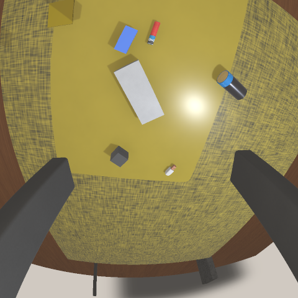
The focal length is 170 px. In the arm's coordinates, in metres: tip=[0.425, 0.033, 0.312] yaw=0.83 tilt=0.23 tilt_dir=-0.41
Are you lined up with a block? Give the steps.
Block: at (139, 92)
Spot straight below the gripper: (139, 87)
Offset right in the image ≈ 0.000 m
Offset up in the image ≈ -0.009 m
Image right, in the arm's axes = (cos(yaw), sin(yaw)) = (cos(0.83), sin(0.83)) = (0.675, 0.738)
Image up, in the arm's axes = (-sin(yaw), cos(yaw)) = (-0.738, 0.675)
Move = offset right × image right + offset up × image up = 0.000 × (0.675, 0.738) + (-0.009) × (-0.738, 0.675) = (0.007, -0.006) m
New position = tip + move = (0.425, 0.033) + (0.007, -0.006) = (0.432, 0.027) m
Distance to move = √(0.007² + (-0.006)²) = 0.009 m
Lined up (within 0.02 m)? 0.009 < 0.02, so yes
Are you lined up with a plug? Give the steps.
Plug: at (170, 170)
Spot straight below the gripper: (139, 87)
Offset right in the image ≈ 0.064 m
Offset up in the image ≈ -0.210 m
Image right, in the arm's axes = (cos(yaw), sin(yaw)) = (cos(0.83), sin(0.83)) = (0.675, 0.738)
Image up, in the arm's axes = (-sin(yaw), cos(yaw)) = (-0.738, 0.675)
Move = offset right × image right + offset up × image up = 0.064 × (0.675, 0.738) + (-0.210) × (-0.738, 0.675) = (0.198, -0.095) m
New position = tip + move = (0.425, 0.033) + (0.198, -0.095) = (0.623, -0.062) m
Distance to move = √(0.198² + (-0.095)²) = 0.220 m
Lined up (within 0.02 m)? 0.220 ≥ 0.02, so no
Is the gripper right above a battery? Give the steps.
Battery: at (153, 33)
Spot straight below the gripper: (139, 87)
Offset right in the image ≈ 0.030 m
Offset up in the image ≈ 0.095 m
Image right, in the arm's axes = (cos(yaw), sin(yaw)) = (cos(0.83), sin(0.83)) = (0.675, 0.738)
Image up, in the arm's axes = (-sin(yaw), cos(yaw)) = (-0.738, 0.675)
Move = offset right × image right + offset up × image up = 0.030 × (0.675, 0.738) + 0.095 × (-0.738, 0.675) = (-0.050, 0.086) m
New position = tip + move = (0.425, 0.033) + (-0.050, 0.086) = (0.375, 0.119) m
Distance to move = √((-0.050)² + 0.086²) = 0.099 m
Lined up (within 0.02 m)? 0.099 ≥ 0.02, so no
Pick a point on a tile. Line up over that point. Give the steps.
Tile: at (61, 13)
Spot straight below the gripper: (139, 87)
Offset right in the image ≈ -0.133 m
Offset up in the image ≈ 0.159 m
Image right, in the arm's axes = (cos(yaw), sin(yaw)) = (cos(0.83), sin(0.83)) = (0.675, 0.738)
Image up, in the arm's axes = (-sin(yaw), cos(yaw)) = (-0.738, 0.675)
Move = offset right × image right + offset up × image up = -0.133 × (0.675, 0.738) + 0.159 × (-0.738, 0.675) = (-0.207, 0.009) m
New position = tip + move = (0.425, 0.033) + (-0.207, 0.009) = (0.218, 0.042) m
Distance to move = √((-0.207)² + 0.009²) = 0.207 m
Already lined up (within 0.02 m)? 0.207 ≥ 0.02, so no
